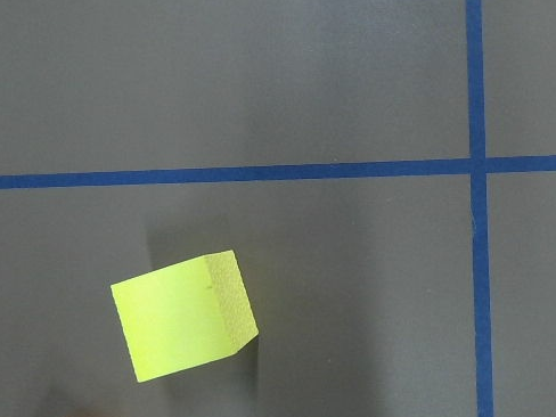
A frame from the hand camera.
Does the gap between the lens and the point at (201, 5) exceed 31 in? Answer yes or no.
No.
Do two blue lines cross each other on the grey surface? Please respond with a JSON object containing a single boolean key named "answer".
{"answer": true}
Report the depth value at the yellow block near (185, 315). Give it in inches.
12.1
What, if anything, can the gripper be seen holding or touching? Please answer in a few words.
Nothing visible.
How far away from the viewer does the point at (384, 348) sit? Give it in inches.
13.6
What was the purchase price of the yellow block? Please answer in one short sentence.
The price of the block cannot be determined from the photo.
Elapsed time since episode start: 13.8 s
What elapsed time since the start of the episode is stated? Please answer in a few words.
13.8 seconds.
